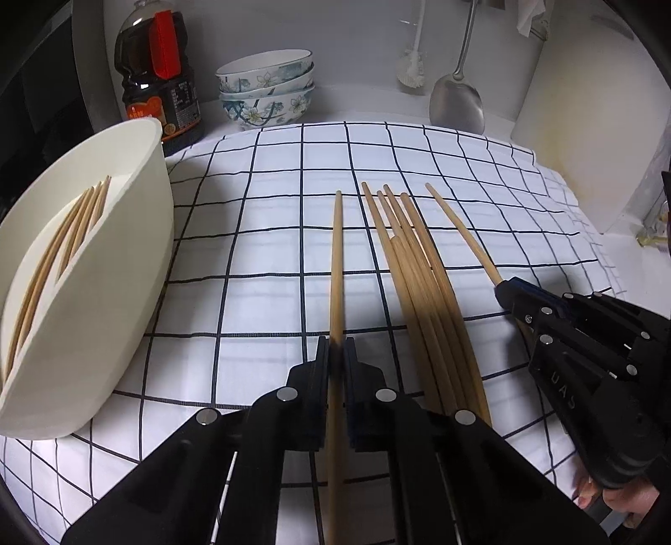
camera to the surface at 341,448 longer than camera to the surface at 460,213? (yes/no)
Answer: No.
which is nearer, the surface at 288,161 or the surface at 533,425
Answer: The surface at 533,425.
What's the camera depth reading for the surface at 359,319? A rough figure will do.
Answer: Approximately 14 cm.
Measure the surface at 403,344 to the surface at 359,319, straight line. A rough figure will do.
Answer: Approximately 3 cm.
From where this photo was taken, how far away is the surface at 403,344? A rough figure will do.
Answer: Approximately 13 cm.
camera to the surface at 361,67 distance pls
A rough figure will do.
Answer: Approximately 28 cm.
